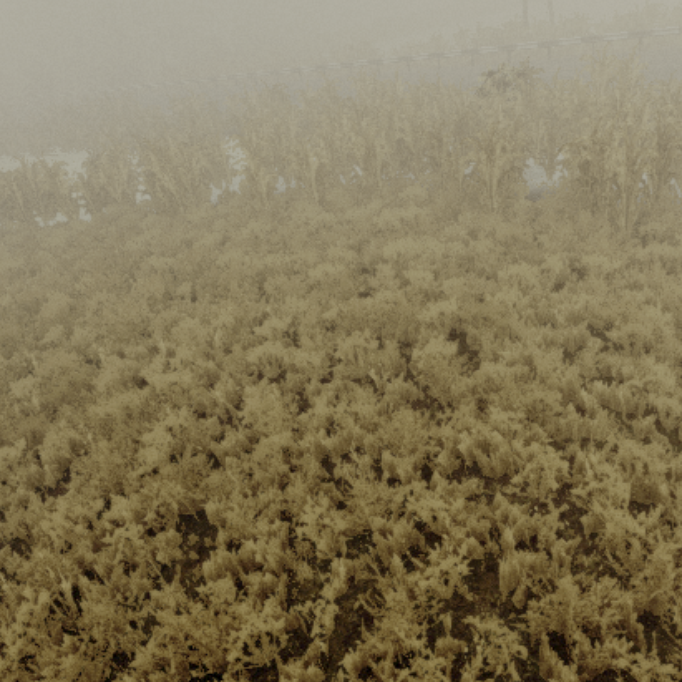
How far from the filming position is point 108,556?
5.63 metres

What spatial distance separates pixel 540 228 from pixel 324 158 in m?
5.94

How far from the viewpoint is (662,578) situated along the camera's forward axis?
3982 millimetres

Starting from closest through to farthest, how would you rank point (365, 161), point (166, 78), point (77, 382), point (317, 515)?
point (317, 515)
point (77, 382)
point (365, 161)
point (166, 78)

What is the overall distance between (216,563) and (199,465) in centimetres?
153

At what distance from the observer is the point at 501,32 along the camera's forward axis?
86.3 feet

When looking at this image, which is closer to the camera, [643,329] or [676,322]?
[643,329]

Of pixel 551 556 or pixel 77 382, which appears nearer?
pixel 551 556

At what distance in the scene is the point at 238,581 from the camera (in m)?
5.32

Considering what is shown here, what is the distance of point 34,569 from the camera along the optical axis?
5.69 meters

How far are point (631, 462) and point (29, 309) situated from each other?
431 inches

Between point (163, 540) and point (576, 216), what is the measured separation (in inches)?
311

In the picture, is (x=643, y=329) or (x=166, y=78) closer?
(x=643, y=329)

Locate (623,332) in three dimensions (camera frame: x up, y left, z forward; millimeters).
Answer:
(120, -3417, 6167)

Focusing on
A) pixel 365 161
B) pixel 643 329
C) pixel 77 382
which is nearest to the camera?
pixel 643 329

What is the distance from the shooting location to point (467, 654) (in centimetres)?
433

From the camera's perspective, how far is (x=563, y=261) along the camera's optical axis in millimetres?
8501

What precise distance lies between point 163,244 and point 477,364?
26.6 feet

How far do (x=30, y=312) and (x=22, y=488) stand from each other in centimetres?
555

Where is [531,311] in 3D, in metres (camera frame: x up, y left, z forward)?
(0.45, -2.72, 7.30)

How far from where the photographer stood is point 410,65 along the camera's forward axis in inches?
1181

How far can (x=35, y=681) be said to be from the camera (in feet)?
15.0
